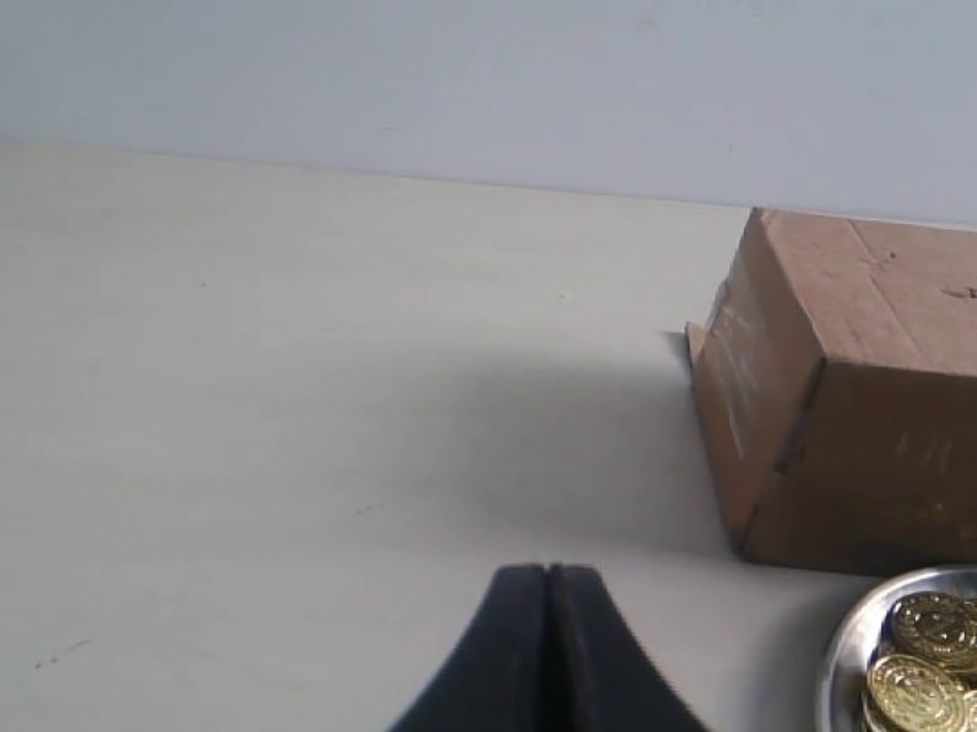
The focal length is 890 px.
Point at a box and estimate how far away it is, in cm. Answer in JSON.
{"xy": [912, 387], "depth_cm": 32.1}
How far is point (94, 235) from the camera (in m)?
0.531
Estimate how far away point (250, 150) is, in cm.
64.1
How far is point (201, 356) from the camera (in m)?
0.445
